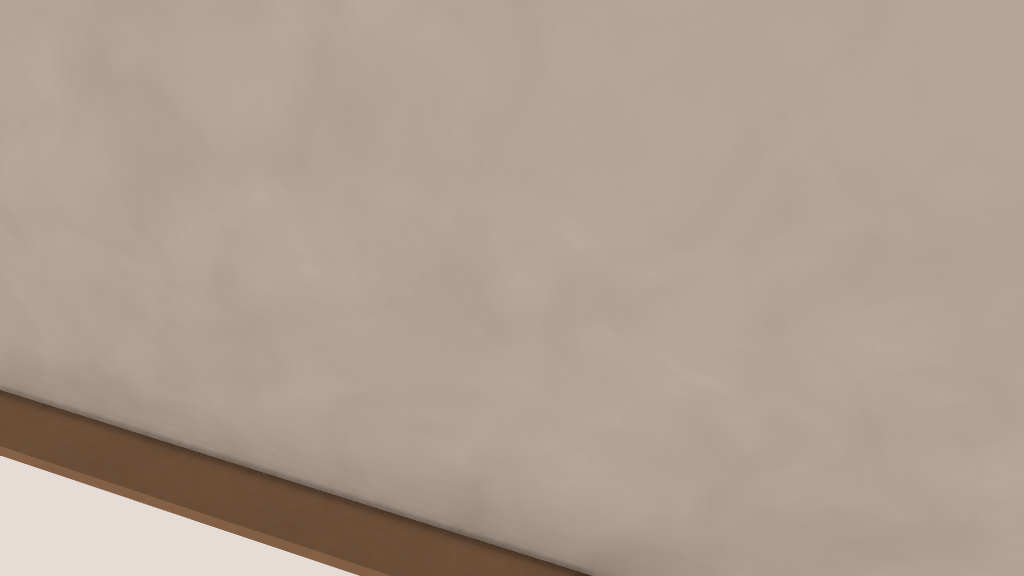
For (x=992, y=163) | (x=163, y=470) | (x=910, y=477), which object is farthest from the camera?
(x=163, y=470)

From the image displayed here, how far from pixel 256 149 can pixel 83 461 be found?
4.165 ft

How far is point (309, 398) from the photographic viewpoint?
1.462 meters

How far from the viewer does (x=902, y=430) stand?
1.089 m

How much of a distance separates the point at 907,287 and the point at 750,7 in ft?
2.006

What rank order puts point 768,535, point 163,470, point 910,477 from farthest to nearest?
point 163,470
point 768,535
point 910,477

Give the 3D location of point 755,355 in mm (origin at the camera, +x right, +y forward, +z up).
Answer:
(537, 1091, -149)

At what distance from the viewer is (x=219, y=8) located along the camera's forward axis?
3.369 ft

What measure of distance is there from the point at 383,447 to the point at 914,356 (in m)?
1.342

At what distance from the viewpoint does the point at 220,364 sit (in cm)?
148.5

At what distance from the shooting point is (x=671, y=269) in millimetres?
1050

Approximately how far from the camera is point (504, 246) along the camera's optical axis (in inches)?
43.83

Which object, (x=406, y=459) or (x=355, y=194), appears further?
(x=406, y=459)

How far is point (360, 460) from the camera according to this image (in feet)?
5.018

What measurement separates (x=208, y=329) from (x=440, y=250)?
0.794 metres

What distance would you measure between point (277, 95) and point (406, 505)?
1229 millimetres

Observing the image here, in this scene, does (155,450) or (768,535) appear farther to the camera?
(155,450)

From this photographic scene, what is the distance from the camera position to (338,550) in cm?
146.8

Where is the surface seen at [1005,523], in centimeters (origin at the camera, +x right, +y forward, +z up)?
(112.8, 113.0, -53.9)

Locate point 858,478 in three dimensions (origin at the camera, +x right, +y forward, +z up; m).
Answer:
(0.817, 1.165, -0.449)

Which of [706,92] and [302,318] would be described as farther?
[302,318]

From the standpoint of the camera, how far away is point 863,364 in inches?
41.15

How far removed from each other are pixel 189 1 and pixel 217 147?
0.300 m
